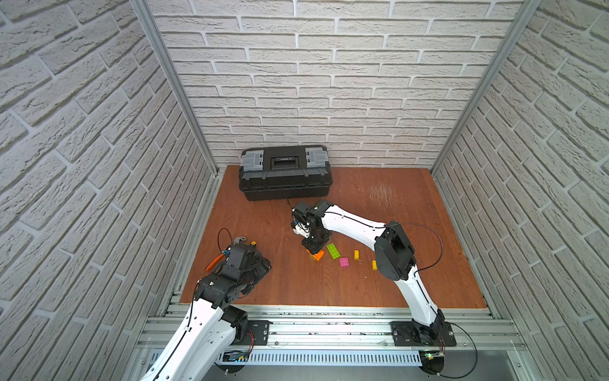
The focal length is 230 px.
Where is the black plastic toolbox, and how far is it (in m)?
(282, 173), 0.979 m
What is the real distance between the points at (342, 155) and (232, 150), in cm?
56.6
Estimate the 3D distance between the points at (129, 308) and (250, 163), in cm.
63.3
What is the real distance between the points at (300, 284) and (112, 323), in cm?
55.6
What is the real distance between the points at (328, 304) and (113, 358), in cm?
64.3
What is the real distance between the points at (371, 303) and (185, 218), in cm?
83.6
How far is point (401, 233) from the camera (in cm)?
57.5
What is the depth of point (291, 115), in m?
1.024
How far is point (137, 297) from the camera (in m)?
0.730
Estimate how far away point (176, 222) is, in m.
0.932
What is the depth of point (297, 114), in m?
1.024
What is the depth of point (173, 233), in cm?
91.7
